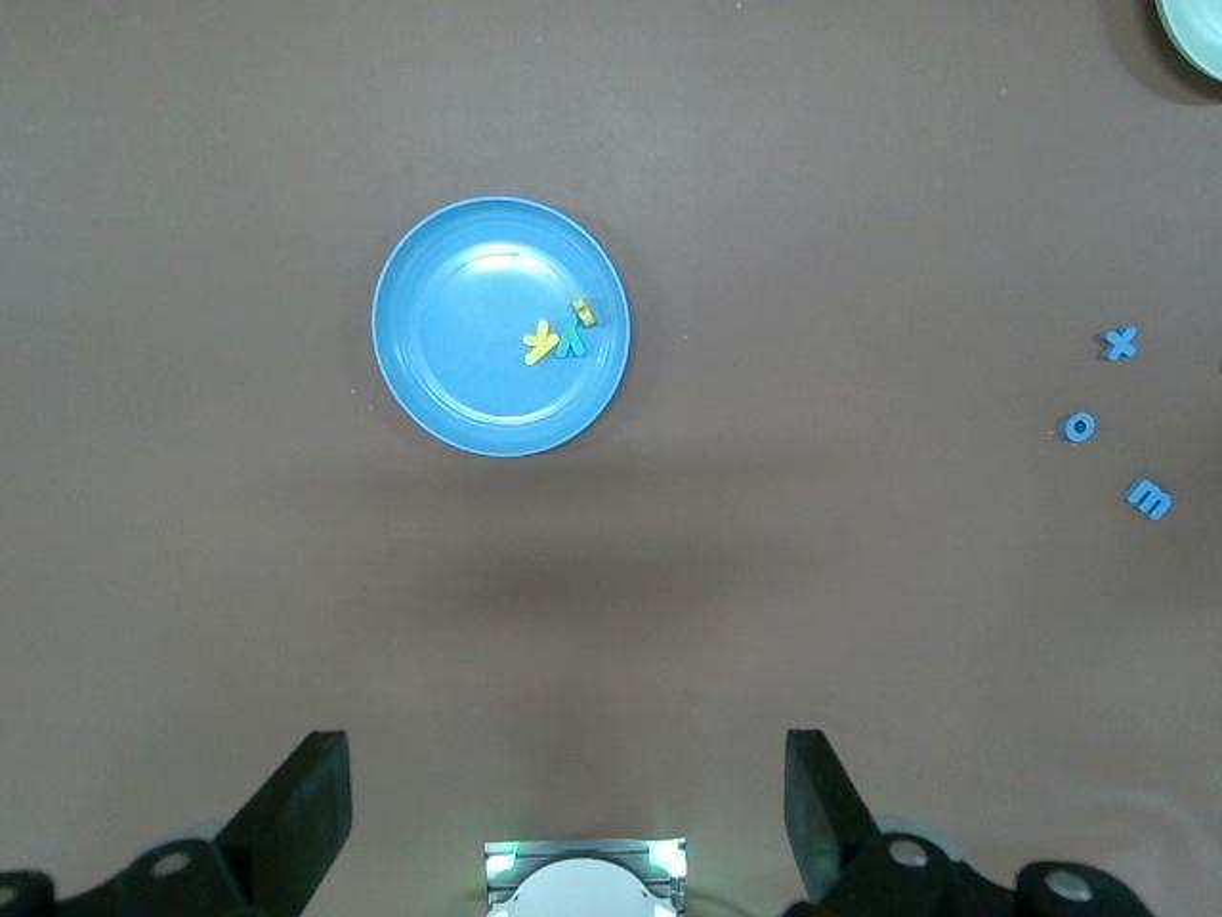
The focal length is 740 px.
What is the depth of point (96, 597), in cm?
63.6
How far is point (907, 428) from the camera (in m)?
0.625
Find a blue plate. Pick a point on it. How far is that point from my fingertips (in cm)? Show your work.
Where the fingertips would meet: pixel (570, 746), depth ~ 16.4 cm
Blue plate: pixel (489, 268), depth ~ 57.7 cm
Ahead = object depth - fingertip depth = 57.7 - 16.4 = 41.3 cm
Right of the fingertips ~ -8.9 cm
Down from the fingertips ~ -21.7 cm
Total distance = sqrt(ahead**2 + right**2 + down**2) = sqrt(41.3**2 + (-8.9)**2 + (-21.7)**2) = 47.5 cm
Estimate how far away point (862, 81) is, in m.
0.559
